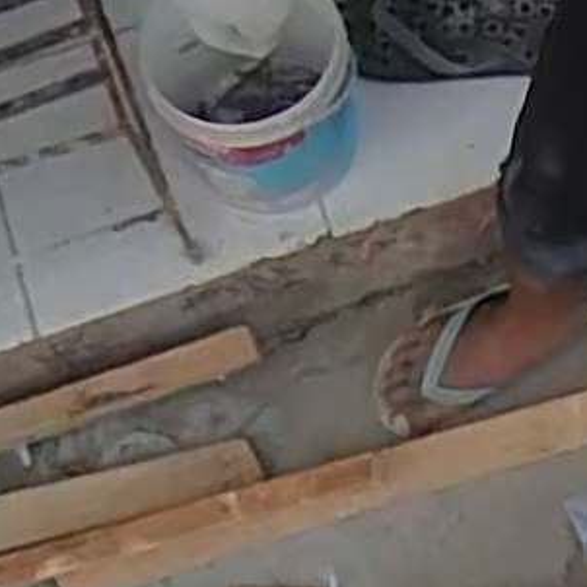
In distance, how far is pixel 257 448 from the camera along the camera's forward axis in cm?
141.1

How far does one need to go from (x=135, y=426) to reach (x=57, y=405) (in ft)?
0.426

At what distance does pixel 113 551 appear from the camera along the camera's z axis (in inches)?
51.20

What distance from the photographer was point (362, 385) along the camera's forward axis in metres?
1.417

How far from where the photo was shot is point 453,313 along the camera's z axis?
139.8cm

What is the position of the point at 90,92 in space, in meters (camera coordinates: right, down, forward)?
(-0.166, -0.166, 1.073)

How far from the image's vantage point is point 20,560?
1.305 m

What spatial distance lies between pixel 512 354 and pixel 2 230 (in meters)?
0.538

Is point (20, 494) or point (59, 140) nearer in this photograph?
point (59, 140)

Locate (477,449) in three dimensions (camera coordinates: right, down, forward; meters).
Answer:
(0.199, 0.170, 1.356)

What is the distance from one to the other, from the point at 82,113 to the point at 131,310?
11.03 inches

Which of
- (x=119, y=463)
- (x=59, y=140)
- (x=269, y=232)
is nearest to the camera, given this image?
(x=59, y=140)

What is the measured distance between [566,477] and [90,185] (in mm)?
585

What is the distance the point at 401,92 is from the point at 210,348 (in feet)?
1.083

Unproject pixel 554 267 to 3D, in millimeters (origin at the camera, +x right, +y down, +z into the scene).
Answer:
(214, -22, 1019)

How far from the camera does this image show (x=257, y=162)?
1161 mm

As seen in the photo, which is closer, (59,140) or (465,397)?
(59,140)

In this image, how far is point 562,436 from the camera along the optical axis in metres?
1.358

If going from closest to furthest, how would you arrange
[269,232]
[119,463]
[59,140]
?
[59,140]
[269,232]
[119,463]

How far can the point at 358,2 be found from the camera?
1.313 metres

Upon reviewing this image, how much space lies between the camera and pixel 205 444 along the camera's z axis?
1414 mm

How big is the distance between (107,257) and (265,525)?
0.317 m

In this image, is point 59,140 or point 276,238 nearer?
point 59,140
